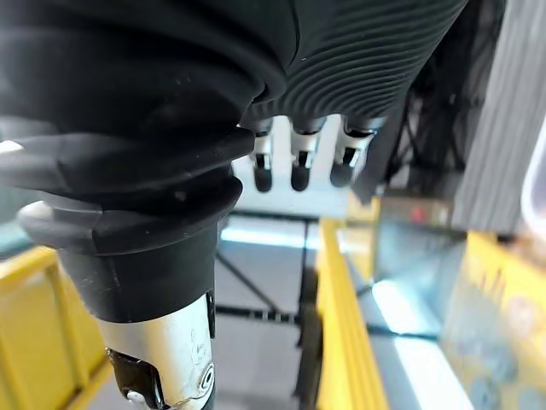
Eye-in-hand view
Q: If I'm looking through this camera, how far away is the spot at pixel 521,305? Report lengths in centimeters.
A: Its depth is about 54.8 cm.
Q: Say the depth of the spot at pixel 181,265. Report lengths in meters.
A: Looks like 0.067 m.
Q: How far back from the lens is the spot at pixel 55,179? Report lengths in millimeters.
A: Roughly 46 mm.
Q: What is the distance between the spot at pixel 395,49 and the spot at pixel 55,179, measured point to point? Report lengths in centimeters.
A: It's about 8.3 cm.
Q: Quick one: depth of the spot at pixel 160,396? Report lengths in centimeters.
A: It's 7.9 cm away.
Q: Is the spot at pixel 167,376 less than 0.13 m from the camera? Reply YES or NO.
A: YES.
